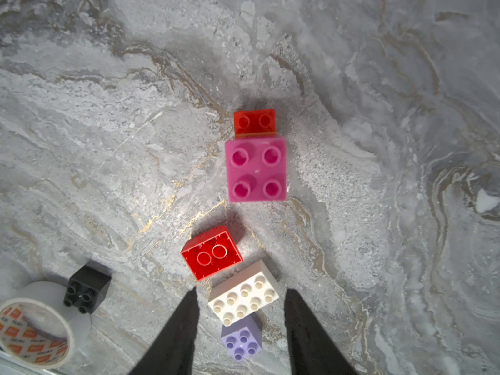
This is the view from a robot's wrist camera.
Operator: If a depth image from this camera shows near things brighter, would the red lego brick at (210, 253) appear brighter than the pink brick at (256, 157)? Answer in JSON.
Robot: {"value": "no"}
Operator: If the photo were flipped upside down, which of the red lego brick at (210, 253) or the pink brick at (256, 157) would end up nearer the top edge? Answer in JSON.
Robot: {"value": "the red lego brick"}
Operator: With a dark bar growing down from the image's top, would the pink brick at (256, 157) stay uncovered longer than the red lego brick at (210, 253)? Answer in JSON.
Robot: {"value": "no"}
